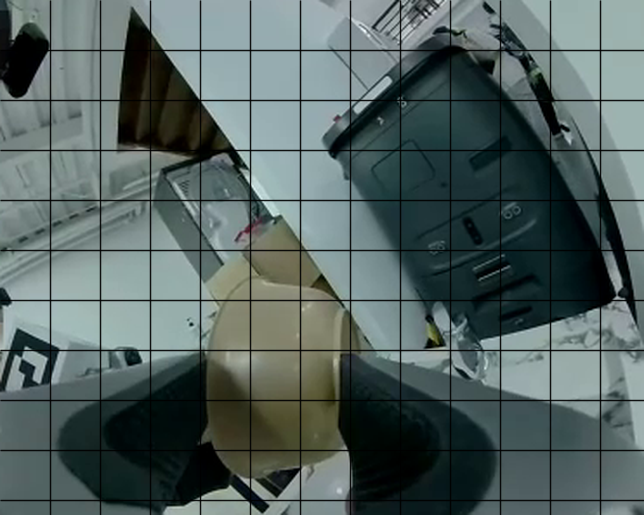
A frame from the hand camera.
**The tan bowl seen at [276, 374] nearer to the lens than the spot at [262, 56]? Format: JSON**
{"estimate": true}

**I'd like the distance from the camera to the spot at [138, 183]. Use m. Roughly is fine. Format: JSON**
{"estimate_m": 2.52}

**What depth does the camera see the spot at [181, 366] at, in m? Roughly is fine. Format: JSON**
{"estimate_m": 0.08}

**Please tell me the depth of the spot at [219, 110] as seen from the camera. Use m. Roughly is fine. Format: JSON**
{"estimate_m": 0.85}

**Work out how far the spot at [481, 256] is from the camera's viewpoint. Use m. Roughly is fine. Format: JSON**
{"estimate_m": 0.71}

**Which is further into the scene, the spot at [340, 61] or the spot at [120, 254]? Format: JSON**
{"estimate": "spot at [120, 254]"}

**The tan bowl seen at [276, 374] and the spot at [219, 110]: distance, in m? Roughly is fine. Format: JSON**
{"estimate_m": 1.04}

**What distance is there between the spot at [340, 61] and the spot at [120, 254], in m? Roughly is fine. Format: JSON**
{"estimate_m": 3.25}

